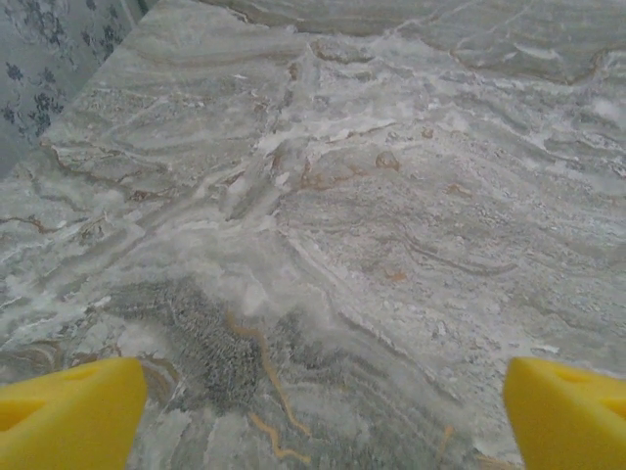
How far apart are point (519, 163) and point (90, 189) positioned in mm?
249

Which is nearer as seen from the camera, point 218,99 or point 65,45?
point 218,99

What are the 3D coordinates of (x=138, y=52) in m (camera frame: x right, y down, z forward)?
(-0.151, -0.154, 0.319)

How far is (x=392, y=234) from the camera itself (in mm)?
191

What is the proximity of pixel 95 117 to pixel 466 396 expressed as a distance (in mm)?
287

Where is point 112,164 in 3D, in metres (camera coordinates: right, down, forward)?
(-0.128, -0.044, 0.238)

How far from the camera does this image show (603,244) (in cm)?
17.9

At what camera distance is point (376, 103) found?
253 mm

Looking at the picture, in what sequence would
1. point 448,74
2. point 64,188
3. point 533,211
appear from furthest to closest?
point 448,74
point 64,188
point 533,211

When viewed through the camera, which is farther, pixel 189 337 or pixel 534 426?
pixel 189 337

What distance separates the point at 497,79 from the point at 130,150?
24.8 cm

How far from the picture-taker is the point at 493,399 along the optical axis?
14.4 cm

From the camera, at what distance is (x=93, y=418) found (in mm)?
74

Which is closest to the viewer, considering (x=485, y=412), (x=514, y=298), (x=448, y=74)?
(x=485, y=412)

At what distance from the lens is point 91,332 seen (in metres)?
0.17

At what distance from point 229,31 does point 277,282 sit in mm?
251

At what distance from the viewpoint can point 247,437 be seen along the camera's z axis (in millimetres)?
143

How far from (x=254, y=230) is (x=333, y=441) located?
105mm

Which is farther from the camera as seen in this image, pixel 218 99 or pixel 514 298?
pixel 218 99

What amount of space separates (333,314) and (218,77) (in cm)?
20.9

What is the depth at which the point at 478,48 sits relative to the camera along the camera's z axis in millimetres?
282

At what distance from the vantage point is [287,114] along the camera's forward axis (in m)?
0.25

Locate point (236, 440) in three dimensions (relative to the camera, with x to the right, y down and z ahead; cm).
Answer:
(-3.1, 7.7, 14.3)
